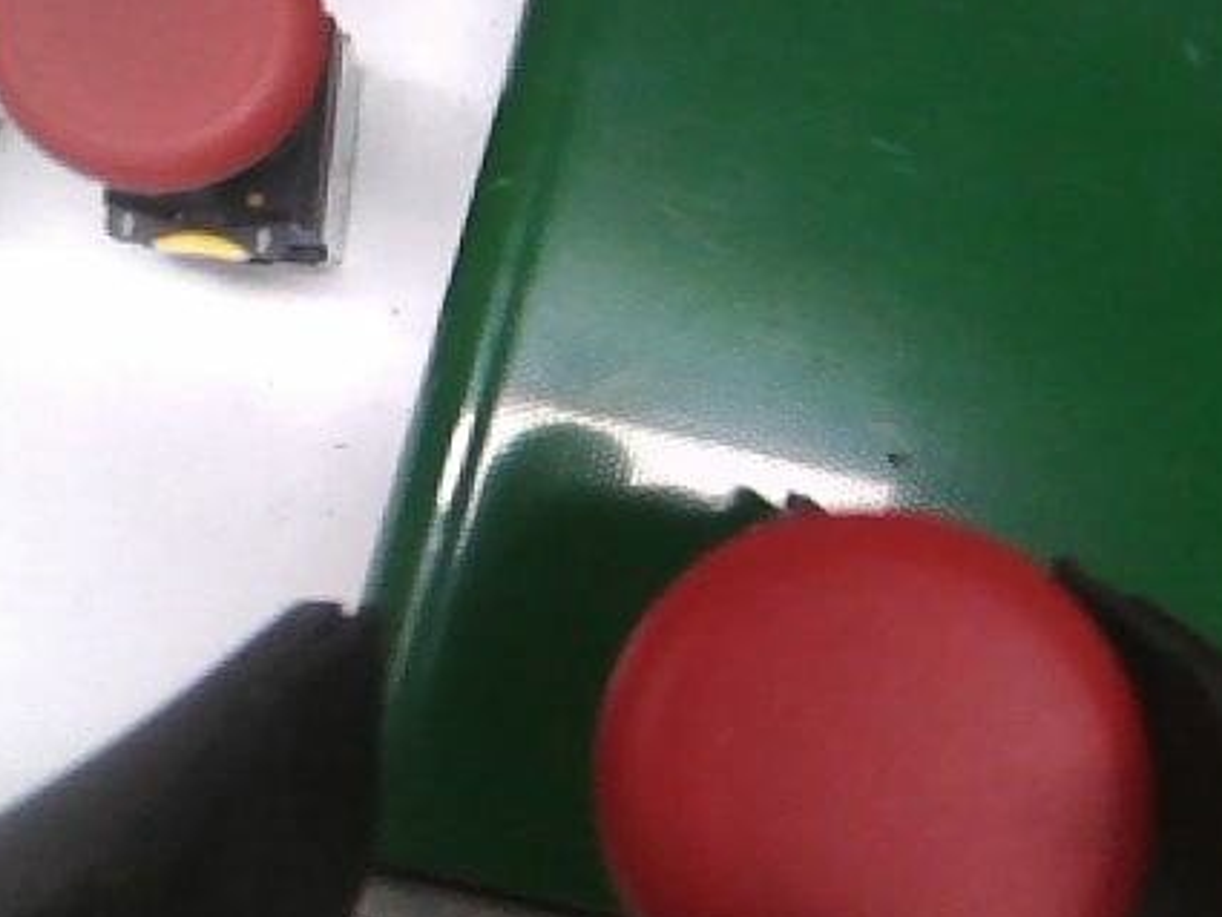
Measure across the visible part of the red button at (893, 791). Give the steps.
True size ≈ 3.9 cm
Endpoints: (599, 791), (1151, 791)
Size in pixels = 1151 - 599 = 552 px
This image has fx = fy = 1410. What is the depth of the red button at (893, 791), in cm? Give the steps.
Distance = focal length · true size / size in pixels = 1410 · 3.9 / 552 = 10.0 cm
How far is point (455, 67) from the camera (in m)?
0.242
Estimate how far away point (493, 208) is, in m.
0.173
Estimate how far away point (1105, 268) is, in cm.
18.0
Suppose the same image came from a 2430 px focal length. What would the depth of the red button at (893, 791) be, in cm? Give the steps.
Distance = focal length · true size / size in pixels = 2430 · 3.9 / 552 = 17.2 cm
